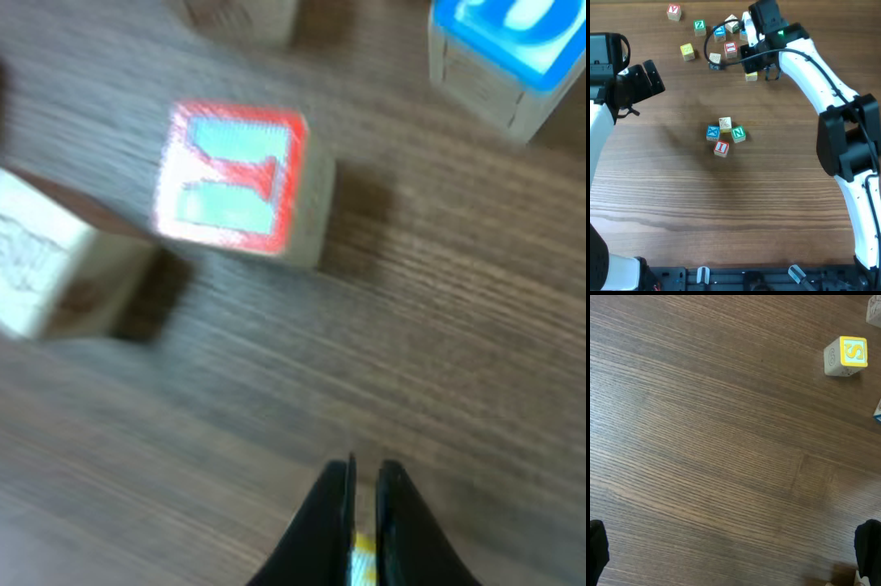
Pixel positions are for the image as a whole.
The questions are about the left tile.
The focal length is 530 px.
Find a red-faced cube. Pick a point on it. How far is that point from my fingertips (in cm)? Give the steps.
Where the fingertips would meet: at (363, 485), depth ≈ 9.5 cm
Red-faced cube: at (235, 180), depth ≈ 10.8 cm
Forward = object depth − fingertip depth = 10.8 − 9.5 = 1.3 cm
Right of the fingertips ≈ -2.6 cm
Down from the fingertips ≈ -5.8 cm
Total distance = √(forward² + right² + down²) = √(1.3² + (-2.6)² + (-5.8)²) = 6.5 cm
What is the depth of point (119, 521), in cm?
14.2
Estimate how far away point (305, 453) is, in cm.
13.5
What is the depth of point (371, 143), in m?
0.136
